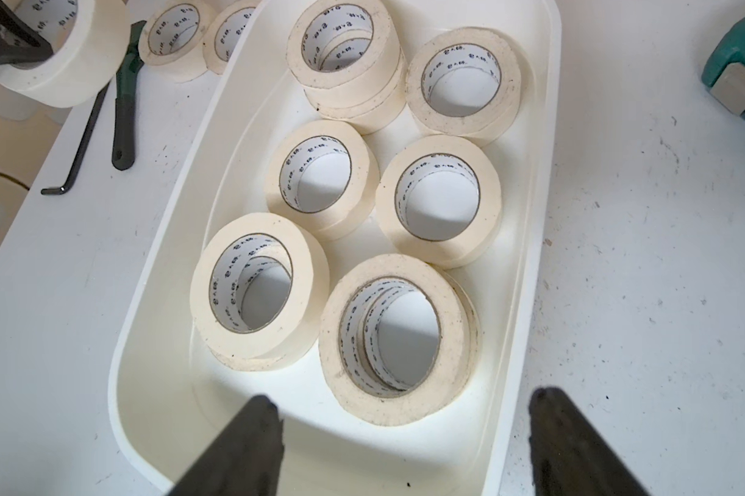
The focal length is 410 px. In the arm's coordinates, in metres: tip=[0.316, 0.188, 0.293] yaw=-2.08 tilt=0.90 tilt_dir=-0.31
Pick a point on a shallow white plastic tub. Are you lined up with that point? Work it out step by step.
Shallow white plastic tub: at (382, 492)
Spot straight below the gripper: (483, 393)
Offset right in the image ~ -0.088 m
Offset up in the image ~ -0.070 m
Image right, in the arm's axes = (cos(yaw), sin(yaw)) = (cos(-2.08), sin(-2.08)) = (-0.487, -0.873)
Image up, in the arm's axes = (-sin(yaw), cos(yaw)) = (0.873, -0.487)
Move = offset right * image right + offset up * image up = -0.088 * (-0.487, -0.873) + (-0.070) * (0.873, -0.487) = (-0.018, 0.111) m
Goal = tip + move = (0.316, 0.188) + (-0.018, 0.111) = (0.298, 0.299) m
Length of the move = sqrt((-0.018)**2 + 0.111**2) = 0.112 m
Lined up (within 0.02 m)? 0.112 >= 0.02, so no
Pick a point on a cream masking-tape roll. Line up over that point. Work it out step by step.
Cream masking-tape roll: at (61, 2)
Spot straight below the gripper: (483, 393)
Offset right in the image ~ -0.315 m
Offset up in the image ~ 0.280 m
Image right, in the arm's axes = (cos(yaw), sin(yaw)) = (cos(-2.08), sin(-2.08)) = (-0.487, -0.873)
Image up, in the arm's axes = (-sin(yaw), cos(yaw)) = (0.873, -0.487)
Move = offset right * image right + offset up * image up = -0.315 * (-0.487, -0.873) + 0.280 * (0.873, -0.487) = (0.398, 0.139) m
Goal = tip + move = (0.316, 0.188) + (0.398, 0.139) = (0.714, 0.327) m
Length of the move = sqrt(0.398**2 + 0.139**2) = 0.422 m
Already lined up (within 0.02 m)? 0.422 >= 0.02, so no
